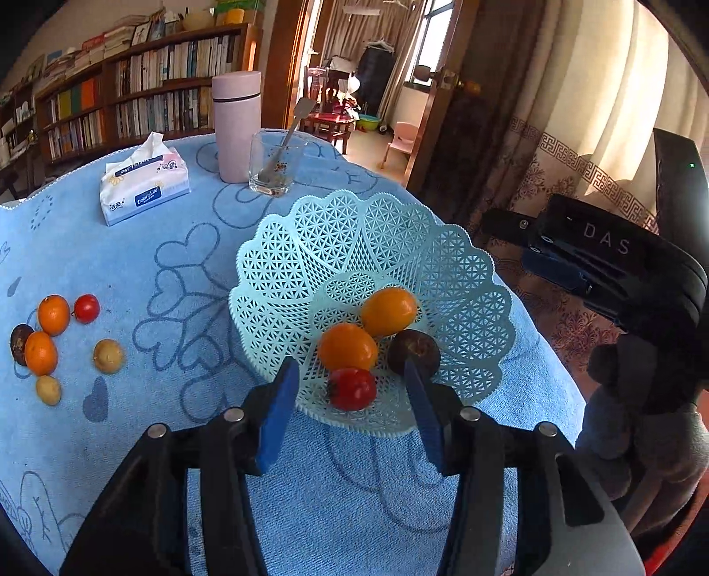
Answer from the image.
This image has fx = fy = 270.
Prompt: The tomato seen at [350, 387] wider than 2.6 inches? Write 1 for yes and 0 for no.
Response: 0

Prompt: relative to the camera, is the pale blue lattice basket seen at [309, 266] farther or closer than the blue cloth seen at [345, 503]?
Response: Farther

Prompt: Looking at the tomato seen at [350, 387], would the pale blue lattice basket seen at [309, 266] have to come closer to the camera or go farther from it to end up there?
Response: Closer

